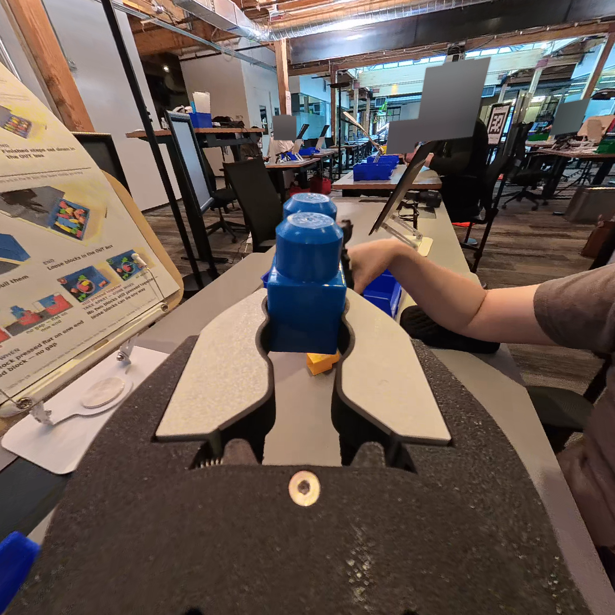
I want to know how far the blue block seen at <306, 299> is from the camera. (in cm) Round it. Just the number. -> 10
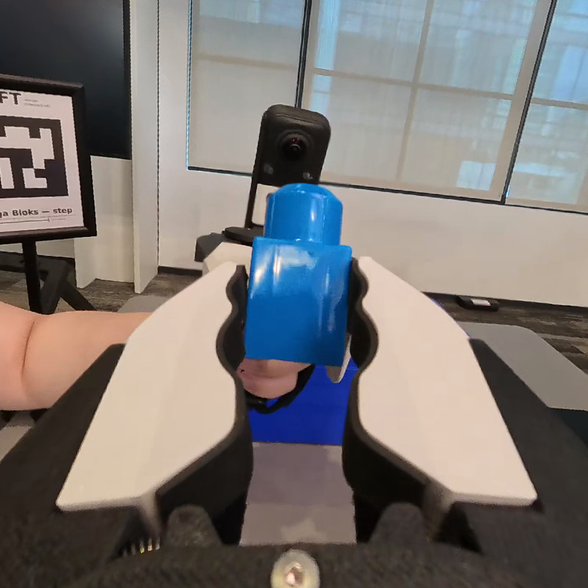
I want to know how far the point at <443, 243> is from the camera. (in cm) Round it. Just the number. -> 301
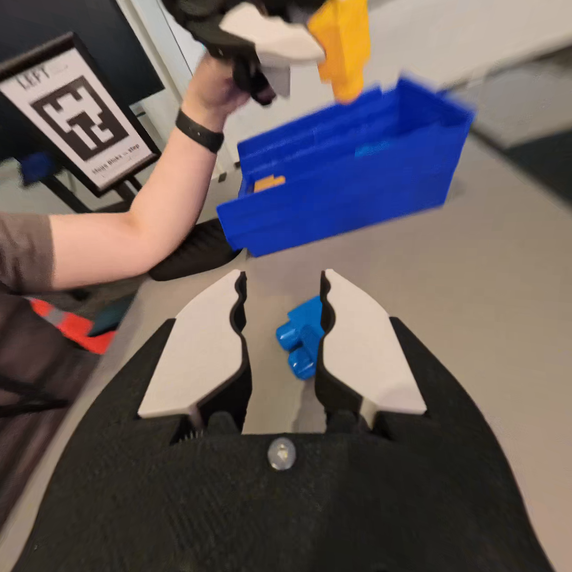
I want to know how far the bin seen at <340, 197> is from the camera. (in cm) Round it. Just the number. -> 29
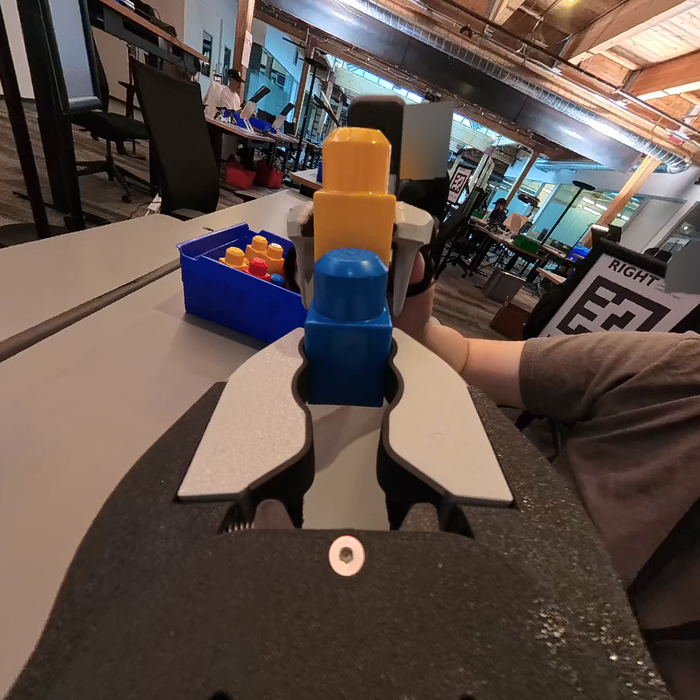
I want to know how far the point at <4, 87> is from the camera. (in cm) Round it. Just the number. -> 119
